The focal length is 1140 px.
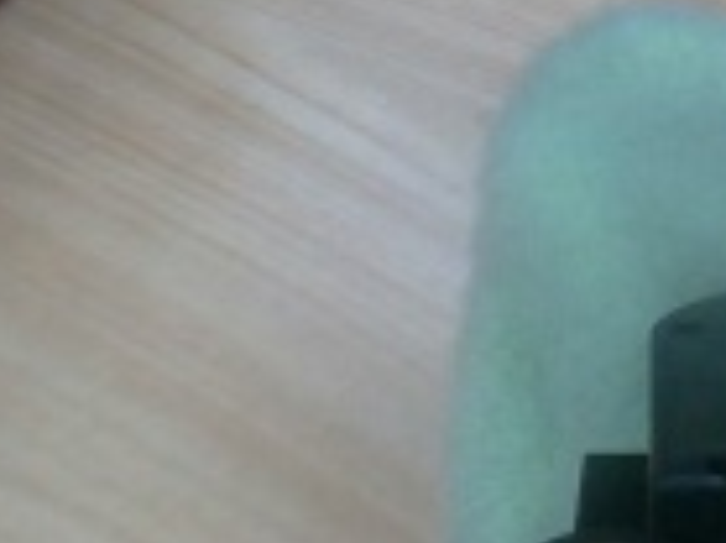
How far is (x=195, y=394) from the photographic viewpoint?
20.8 cm

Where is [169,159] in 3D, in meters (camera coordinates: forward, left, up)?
(0.232, 0.034, 0.021)

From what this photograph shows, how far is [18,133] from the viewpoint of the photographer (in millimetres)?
243

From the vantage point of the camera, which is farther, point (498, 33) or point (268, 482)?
point (498, 33)

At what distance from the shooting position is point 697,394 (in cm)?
9.4

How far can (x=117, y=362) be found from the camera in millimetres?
215

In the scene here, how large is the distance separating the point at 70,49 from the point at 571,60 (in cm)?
10.0

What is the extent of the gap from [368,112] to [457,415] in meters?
0.07

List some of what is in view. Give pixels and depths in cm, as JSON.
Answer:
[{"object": "table", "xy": [201, 321], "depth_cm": 21.4}]

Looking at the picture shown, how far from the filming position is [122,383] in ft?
0.70

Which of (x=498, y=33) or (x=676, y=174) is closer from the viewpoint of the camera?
(x=676, y=174)

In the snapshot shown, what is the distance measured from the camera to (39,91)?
24.7cm

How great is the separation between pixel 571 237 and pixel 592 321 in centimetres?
1.7

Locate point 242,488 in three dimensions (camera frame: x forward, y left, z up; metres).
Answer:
(0.198, 0.019, -0.036)

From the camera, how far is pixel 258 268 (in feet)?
0.71

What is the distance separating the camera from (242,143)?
230 millimetres

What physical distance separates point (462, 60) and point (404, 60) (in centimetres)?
1.1

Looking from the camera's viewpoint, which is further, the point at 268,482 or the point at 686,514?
the point at 268,482
